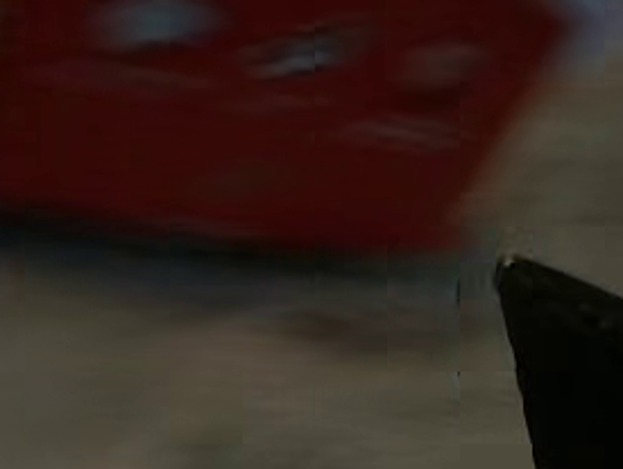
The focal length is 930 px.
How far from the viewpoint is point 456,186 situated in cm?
21.4

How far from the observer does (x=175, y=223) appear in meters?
0.198

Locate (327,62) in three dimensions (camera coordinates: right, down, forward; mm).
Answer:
(3, -33, 177)

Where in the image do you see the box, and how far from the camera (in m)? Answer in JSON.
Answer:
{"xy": [236, 32], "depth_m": 0.166}

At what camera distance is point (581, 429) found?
95 mm

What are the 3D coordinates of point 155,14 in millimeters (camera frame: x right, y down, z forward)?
(-27, -39, 158)

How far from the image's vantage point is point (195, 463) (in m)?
0.177

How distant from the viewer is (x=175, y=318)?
7.77 inches

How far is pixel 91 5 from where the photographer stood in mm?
153

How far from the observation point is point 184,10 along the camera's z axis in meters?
0.159

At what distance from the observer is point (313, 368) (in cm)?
20.4
